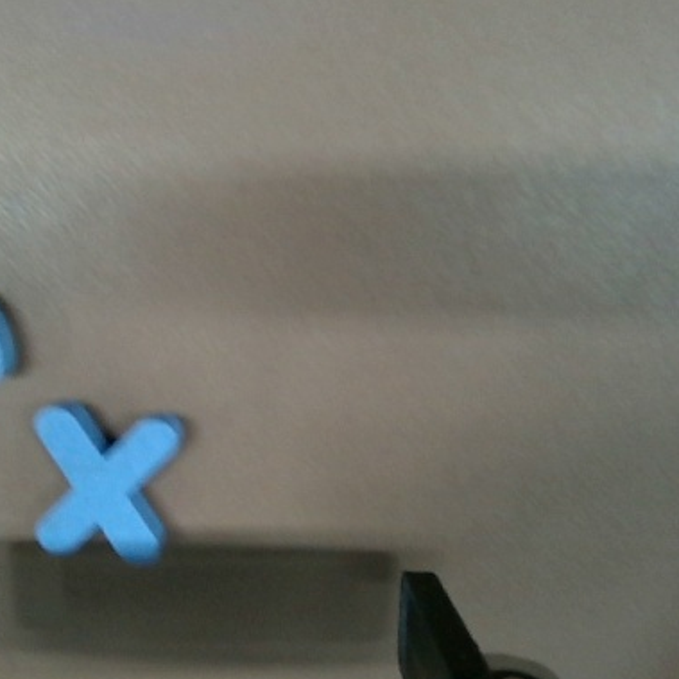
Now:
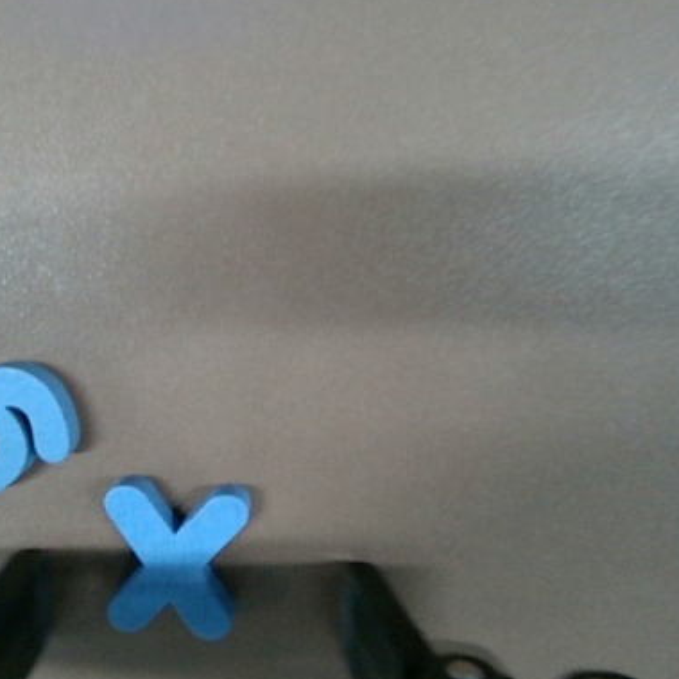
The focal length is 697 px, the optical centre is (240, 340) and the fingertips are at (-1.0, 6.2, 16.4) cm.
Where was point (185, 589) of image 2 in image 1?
[112, 510]
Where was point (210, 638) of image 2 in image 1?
[137, 563]
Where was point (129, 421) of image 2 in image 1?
[68, 351]
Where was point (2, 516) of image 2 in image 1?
out of view
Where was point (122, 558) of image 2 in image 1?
[55, 484]
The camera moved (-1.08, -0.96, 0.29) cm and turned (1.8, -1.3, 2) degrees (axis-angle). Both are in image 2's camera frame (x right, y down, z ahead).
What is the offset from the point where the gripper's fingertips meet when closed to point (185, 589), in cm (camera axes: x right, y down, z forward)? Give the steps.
Same point in image 1: (112, 510)
Lens distortion: small
With the camera's turn undone = (112, 510) rotated by (-1.8, 1.3, -2) degrees = (134, 537)
Shift in y = 537 − 589 = -52 px
Pixels from centre = 537 − 340 = 197 px
Depth = (focal length × move down − pixels from centre × move ahead) ÷ shift = (697 × (-0.96) − 197 × 0.29) ÷ (-52) = (-669.12 − 57.13) ÷ (-52) = -726.25 ÷ (-52) = 14.0 cm
Right of the camera = (x − centre x) × depth ÷ focal length = (185 − 240) × 14.0 ÷ 697 = -1.1 cm
Down from the camera = (y − centre y) × depth ÷ focal length = (589 − 340) × 14.0 ÷ 697 = 5.0 cm
Offset = (right, down, depth) − fingertips = (-1.1, 5.0, 14.0) − (-1.0, 6.2, 16.4) = (-0.1, -1.2, -2.4) cm
If I closed now, would that point be between the fingertips? maybe
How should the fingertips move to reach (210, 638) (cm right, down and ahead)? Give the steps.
Same point in image 1: (137, 563)
Lens distortion: small
With the camera's turn undone = (137, 563) rotated by (-1.8, 1.3, -2) degrees = (160, 590)
Shift in x = 160 − 210 = -50 px
Pixels from centre = 160 − 240 = -80 px
Depth = (focal length × move right − pixels from centre × move ahead) ÷ shift = (697 × (-1.08) − (-80) × 0.29) ÷ (-50) = (-752.76 − (-23.2)) ÷ (-50) = -729.56 ÷ (-50) = 14.6 cm
Right of the camera = (x − centre x) × depth ÷ focal length = (210 − 240) × 14.6 ÷ 697 = -0.6 cm
Down from the camera = (y − centre y) × depth ÷ focal length = (638 − 340) × 14.6 ÷ 697 = 6.2 cm
Offset = (right, down, depth) − fingertips = (-0.6, 6.2, 14.6) − (-1.0, 6.2, 16.4) = (0.4, 0.0, -1.8) cm
If I closed now, would that point be between the fingertips? yes
